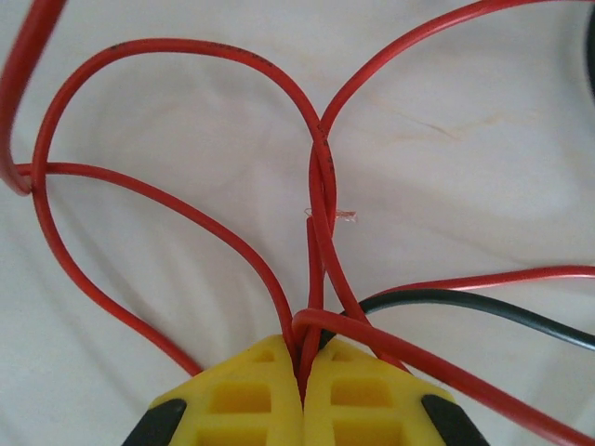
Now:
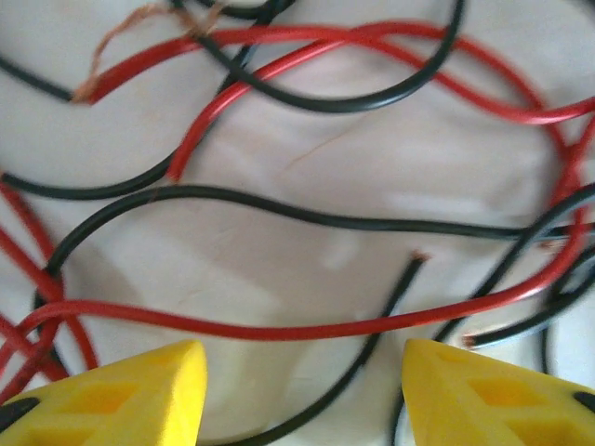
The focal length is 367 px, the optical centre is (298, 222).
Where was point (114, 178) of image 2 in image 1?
[549, 310]
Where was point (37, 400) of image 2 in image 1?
on the gripper
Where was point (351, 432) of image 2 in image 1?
out of view
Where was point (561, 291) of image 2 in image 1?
out of view
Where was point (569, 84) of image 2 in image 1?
out of view
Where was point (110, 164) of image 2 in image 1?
[550, 296]
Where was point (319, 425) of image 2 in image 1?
out of view
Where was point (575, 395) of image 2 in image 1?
on the gripper
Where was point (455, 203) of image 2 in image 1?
out of view
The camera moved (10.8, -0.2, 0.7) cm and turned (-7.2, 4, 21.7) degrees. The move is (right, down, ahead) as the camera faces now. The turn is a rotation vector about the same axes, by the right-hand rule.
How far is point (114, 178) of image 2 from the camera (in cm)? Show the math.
Same point in image 1: (549, 310)
Lens distortion: small
With the camera's turn undone = (549, 310) rotated by (7.2, -4, -21.7) degrees = (518, 172)
Shift in x = 518 − 114 = 404 px
Pixels from centre = 518 − 298 = 220 px
Depth = (focal length × move right − pixels from centre × move ahead) / shift = (367 × 10.8 − 220 × 0.7) / 404 = (3963.6 − 154) / 404 = 3809.6 / 404 = 9.4 cm
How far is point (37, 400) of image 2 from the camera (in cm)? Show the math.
Same point in image 1: it moves with the camera, so can't triangulate
Estimated depth ≈ 6.4 cm
